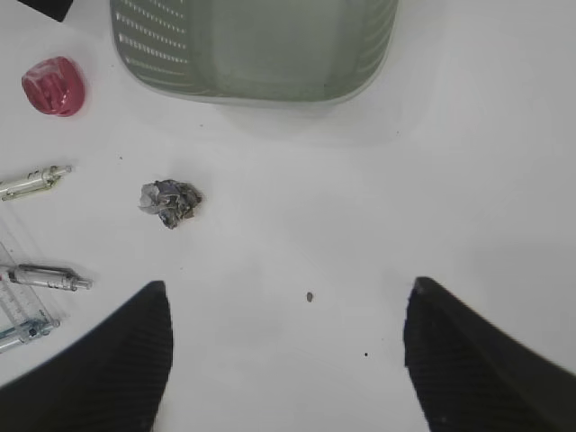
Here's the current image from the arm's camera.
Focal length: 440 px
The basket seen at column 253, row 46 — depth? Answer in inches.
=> It's about 12.5 inches away.
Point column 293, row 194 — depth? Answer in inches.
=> It's about 12.8 inches away.
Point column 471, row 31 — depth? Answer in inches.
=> It's about 11.9 inches away.
